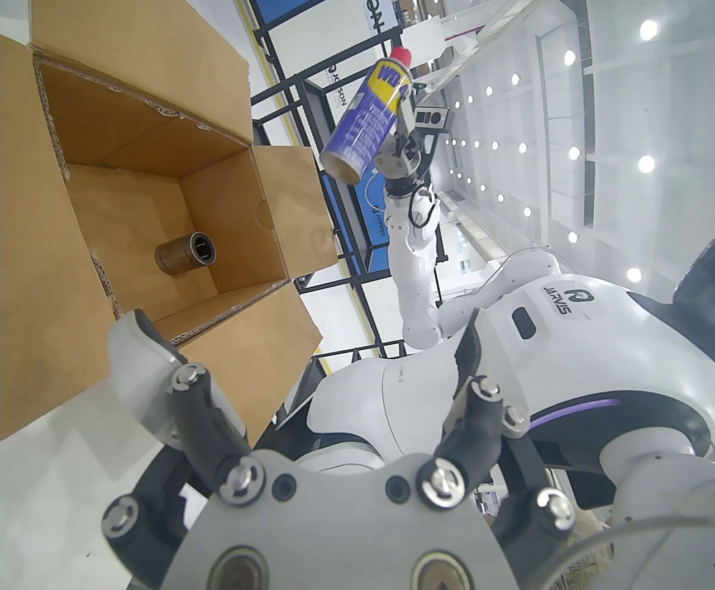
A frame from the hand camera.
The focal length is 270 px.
Seen from the camera, the box at (127, 132) lies at a depth of 10.9 inches.
The breadth of the spray can at (368, 119) is about 2.5 inches.
The z-distance from the camera to the spray can at (368, 119) is 13.2 inches.
In real life, the spray can at (368, 119) is about 7.9 inches long.
